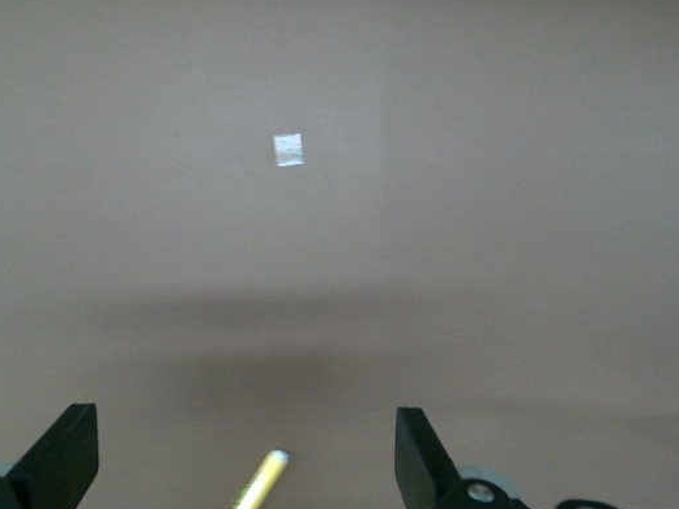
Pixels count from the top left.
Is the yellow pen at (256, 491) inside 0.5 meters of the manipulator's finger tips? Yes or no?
Yes

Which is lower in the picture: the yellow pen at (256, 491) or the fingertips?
The yellow pen at (256, 491)

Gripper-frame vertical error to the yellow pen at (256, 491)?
0.222 meters down

